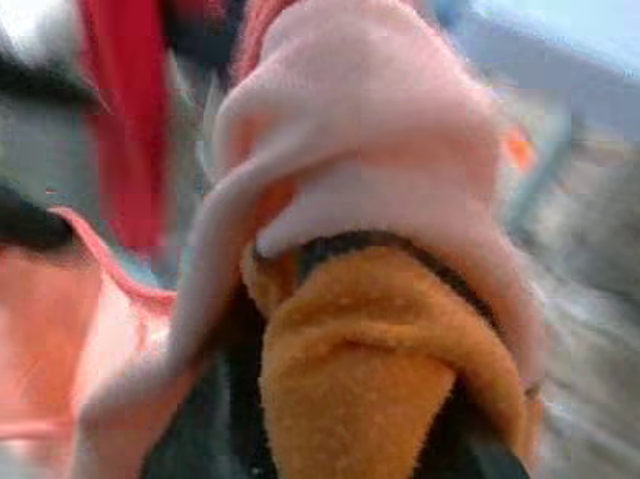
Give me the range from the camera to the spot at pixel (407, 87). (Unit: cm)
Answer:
8.0 cm or so.
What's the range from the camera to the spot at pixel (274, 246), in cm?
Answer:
7.1 cm, roughly.
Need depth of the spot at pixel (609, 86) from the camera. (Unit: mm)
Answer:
About 468 mm.
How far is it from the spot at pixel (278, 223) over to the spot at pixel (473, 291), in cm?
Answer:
Estimated: 2.2 cm.
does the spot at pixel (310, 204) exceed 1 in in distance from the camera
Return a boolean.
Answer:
true
